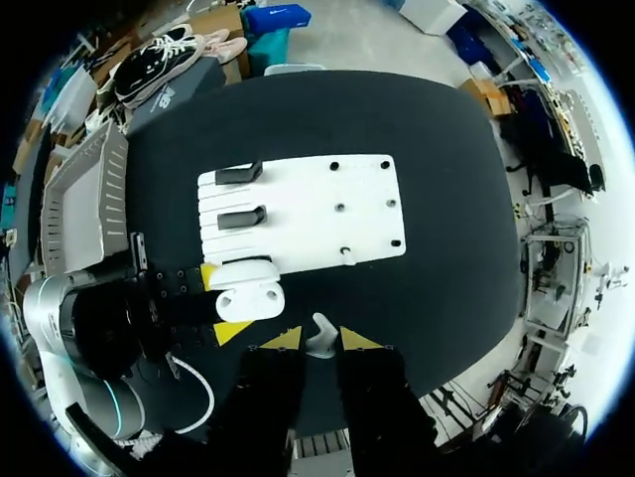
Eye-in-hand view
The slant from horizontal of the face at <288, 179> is 0°.
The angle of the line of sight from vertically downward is 7°.
